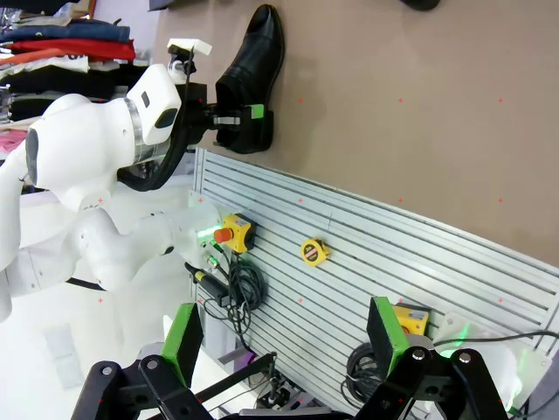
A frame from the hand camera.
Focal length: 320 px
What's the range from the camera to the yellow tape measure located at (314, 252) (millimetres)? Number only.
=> 688
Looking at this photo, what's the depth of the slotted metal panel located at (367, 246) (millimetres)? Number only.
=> 617
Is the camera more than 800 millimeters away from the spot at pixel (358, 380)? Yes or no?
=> no
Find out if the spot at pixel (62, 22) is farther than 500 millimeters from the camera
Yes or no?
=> yes
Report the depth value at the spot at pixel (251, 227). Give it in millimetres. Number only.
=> 819
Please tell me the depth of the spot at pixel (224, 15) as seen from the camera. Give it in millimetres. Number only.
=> 585
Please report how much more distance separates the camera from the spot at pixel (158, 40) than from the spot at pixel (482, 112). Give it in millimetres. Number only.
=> 479
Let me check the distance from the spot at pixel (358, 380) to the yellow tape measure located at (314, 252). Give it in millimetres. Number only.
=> 307
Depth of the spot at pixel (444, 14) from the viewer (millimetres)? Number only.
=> 312
